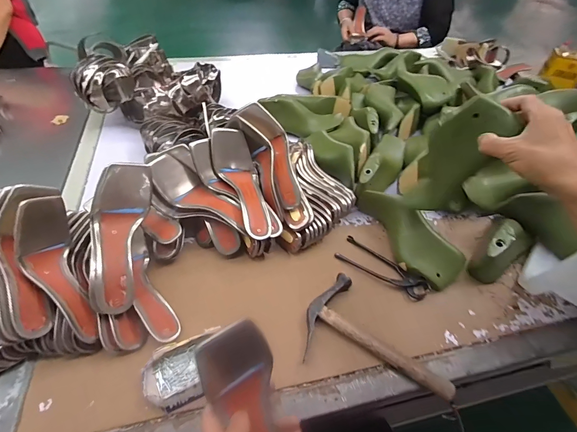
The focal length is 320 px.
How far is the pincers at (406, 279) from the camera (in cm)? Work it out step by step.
Edge pixels: (346, 239), (430, 290)
Real span ≈ 17.8 cm
Apparent span = √((430 − 346)² + (290 − 239)²) = 98 px
Distance = focal length × real span ÷ apparent span = 320 × 17.8 ÷ 98 = 58.1 cm
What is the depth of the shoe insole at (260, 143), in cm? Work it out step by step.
Edge pixels: (238, 110), (299, 204)
Real span ≈ 21.8 cm
Apparent span = √((299 − 238)² + (204 − 110)²) = 112 px
Distance = focal length × real span ÷ apparent span = 320 × 21.8 ÷ 112 = 62.3 cm
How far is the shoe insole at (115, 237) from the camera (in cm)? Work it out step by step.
Edge pixels: (128, 163), (101, 314)
Real span ≈ 23.6 cm
Apparent span = √((128 − 101)² + (314 − 163)²) = 153 px
Distance = focal length × real span ÷ apparent span = 320 × 23.6 ÷ 153 = 49.4 cm
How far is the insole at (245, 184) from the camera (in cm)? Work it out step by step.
Edge pixels: (221, 128), (258, 240)
Real span ≈ 21.5 cm
Apparent span = √((258 − 221)² + (240 − 128)²) = 118 px
Distance = focal length × real span ÷ apparent span = 320 × 21.5 ÷ 118 = 58.3 cm
